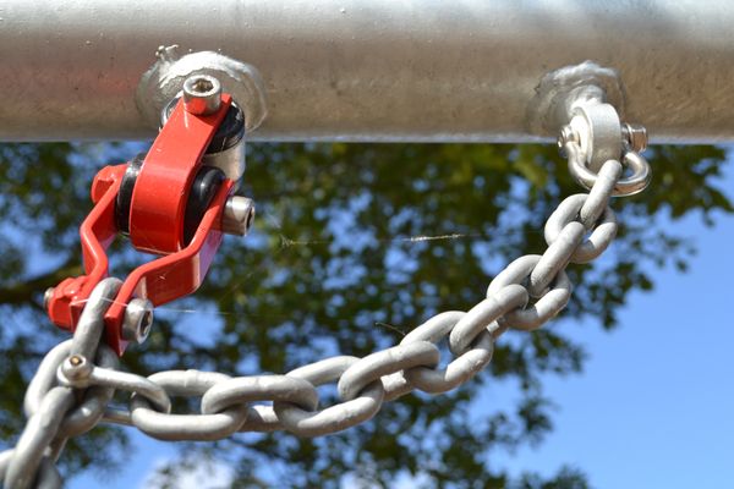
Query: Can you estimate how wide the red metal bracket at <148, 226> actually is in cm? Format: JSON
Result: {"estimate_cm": 4.7}
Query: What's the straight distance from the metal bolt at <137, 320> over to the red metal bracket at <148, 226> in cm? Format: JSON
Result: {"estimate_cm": 7.7}
